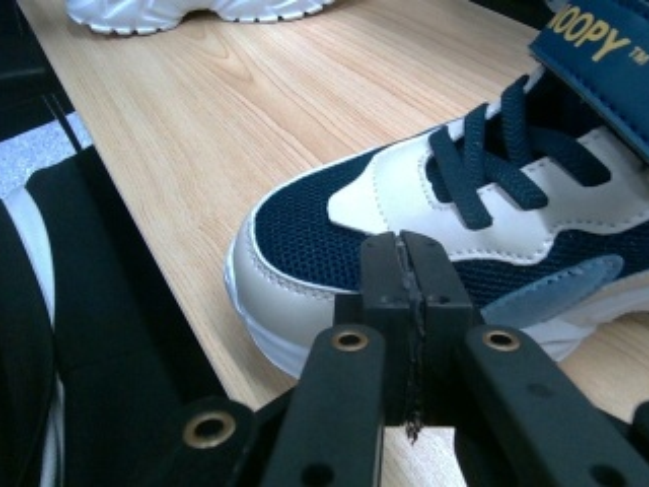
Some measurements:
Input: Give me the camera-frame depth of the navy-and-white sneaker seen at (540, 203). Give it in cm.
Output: The camera is 11.5 centimeters from the navy-and-white sneaker seen at (540, 203).
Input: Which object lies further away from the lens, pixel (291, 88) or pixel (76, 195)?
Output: Pixel (76, 195) is further away.
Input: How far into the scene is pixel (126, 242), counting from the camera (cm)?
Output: I'd estimate 28.7 centimeters.
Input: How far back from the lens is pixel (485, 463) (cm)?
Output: The camera is 6.0 centimeters from pixel (485, 463).
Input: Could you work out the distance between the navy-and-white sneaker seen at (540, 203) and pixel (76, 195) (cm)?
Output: roughly 31.6 centimeters
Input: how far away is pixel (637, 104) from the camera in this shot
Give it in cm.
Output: Its depth is about 10.0 centimeters.
